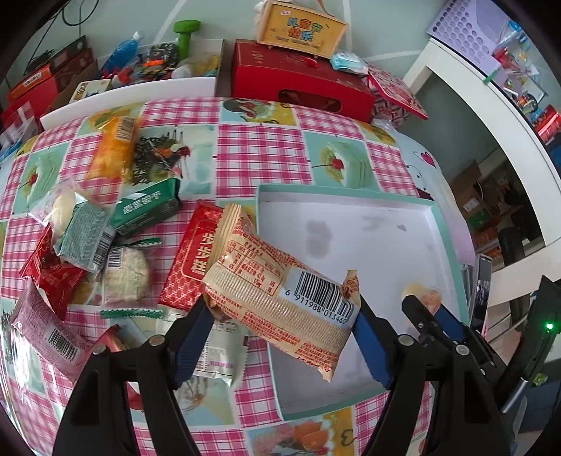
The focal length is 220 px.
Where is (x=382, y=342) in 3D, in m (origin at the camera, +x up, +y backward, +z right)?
(-0.039, -0.071, 0.040)

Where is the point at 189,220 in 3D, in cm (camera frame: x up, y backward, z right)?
(2.3, -21.7, -9.7)

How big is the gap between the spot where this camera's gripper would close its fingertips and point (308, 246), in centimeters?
11.4

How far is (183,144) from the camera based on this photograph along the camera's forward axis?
24.4 cm

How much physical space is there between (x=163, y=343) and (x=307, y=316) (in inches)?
2.43

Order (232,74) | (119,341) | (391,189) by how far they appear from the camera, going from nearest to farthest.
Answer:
(119,341), (391,189), (232,74)

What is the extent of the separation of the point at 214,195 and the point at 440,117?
1.097 m

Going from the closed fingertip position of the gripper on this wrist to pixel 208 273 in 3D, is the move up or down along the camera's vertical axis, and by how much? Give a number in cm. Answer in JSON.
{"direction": "up", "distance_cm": 2.0}

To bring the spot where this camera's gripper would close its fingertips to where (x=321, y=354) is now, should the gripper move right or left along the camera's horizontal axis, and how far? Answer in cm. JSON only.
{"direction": "right", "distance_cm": 2.1}

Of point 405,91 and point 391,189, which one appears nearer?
point 391,189

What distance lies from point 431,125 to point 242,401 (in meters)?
1.199

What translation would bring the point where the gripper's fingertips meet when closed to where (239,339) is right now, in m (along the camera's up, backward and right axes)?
(-0.051, -0.042, -0.035)

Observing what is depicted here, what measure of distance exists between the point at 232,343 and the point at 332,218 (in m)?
0.180

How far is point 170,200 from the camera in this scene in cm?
17.9

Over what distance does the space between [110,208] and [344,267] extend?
28.4 cm

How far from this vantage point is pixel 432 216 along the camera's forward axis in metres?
0.294

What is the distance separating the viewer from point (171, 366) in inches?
2.38

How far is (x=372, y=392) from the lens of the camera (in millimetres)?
172

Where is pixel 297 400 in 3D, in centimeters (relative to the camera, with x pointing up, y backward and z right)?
(-15.7, -17.0, 1.8)

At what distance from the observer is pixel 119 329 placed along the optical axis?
0.148m

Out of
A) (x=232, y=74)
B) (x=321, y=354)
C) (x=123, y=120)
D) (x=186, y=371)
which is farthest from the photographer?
(x=232, y=74)

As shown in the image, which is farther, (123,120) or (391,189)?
(391,189)

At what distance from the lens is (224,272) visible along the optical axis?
0.093 m

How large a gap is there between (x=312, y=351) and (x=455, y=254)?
30.6 cm

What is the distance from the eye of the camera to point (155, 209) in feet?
0.575

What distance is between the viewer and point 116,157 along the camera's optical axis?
0.178m

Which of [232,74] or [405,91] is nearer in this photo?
[232,74]
